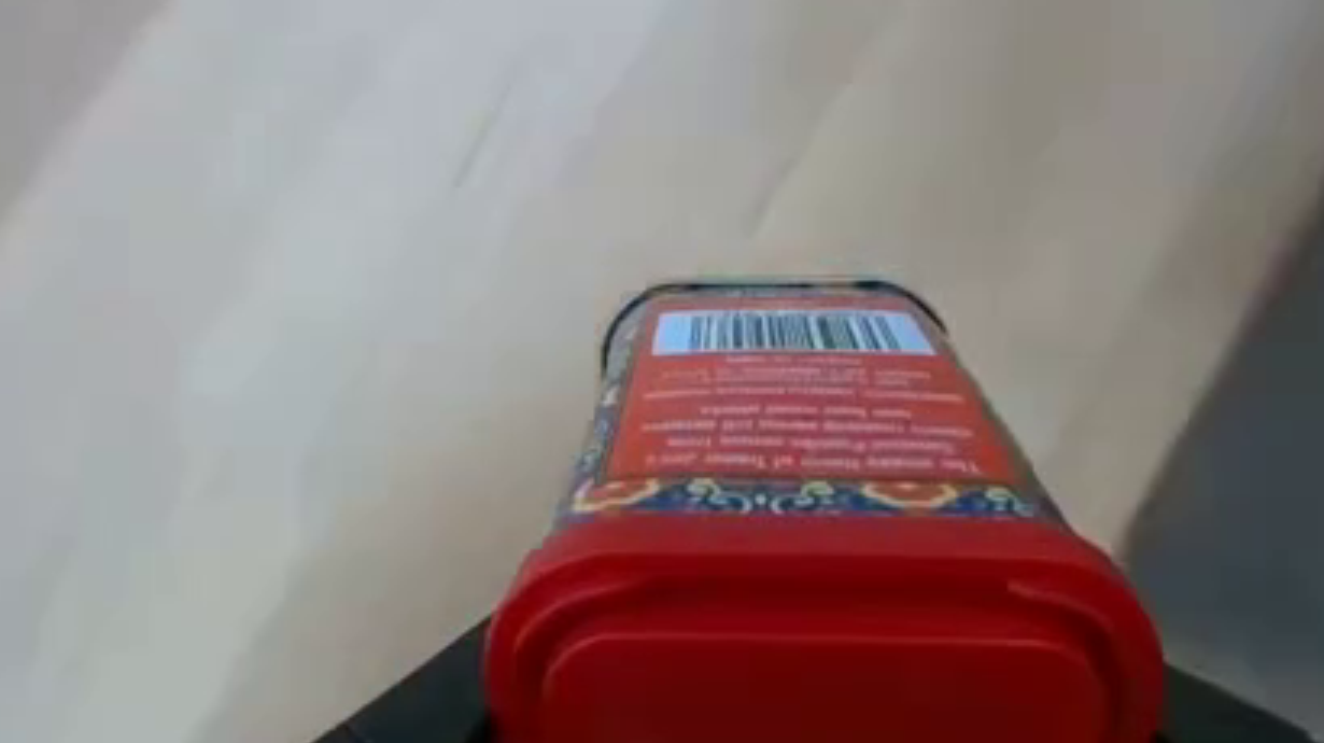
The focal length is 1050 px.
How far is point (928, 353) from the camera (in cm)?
11.2
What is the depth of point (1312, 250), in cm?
27.7
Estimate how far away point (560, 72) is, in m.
0.246
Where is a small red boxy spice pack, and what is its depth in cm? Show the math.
Pixel: (828, 667)
Edge pixels: (489, 660), (1157, 660)
Size in pixels = 1157 - 489 = 668 px
Real size ≈ 4.6 cm
Depth = focal length × real size / size in pixels = 1050 × 4.6 / 668 = 7.2 cm
